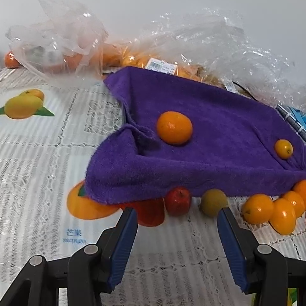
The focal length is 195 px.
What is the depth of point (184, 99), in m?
0.315
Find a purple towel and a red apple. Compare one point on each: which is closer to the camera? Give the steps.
Purple towel: at (212, 145), depth ≈ 25.0 cm
Red apple: at (178, 201), depth ≈ 15.3 cm
Depths: 15.3 < 25.0
Answer: red apple
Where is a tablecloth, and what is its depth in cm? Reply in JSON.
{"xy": [22, 165], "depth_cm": 13.5}
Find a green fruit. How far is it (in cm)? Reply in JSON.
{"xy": [213, 202], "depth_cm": 16.6}
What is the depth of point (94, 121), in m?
0.209
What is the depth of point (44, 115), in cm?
18.7
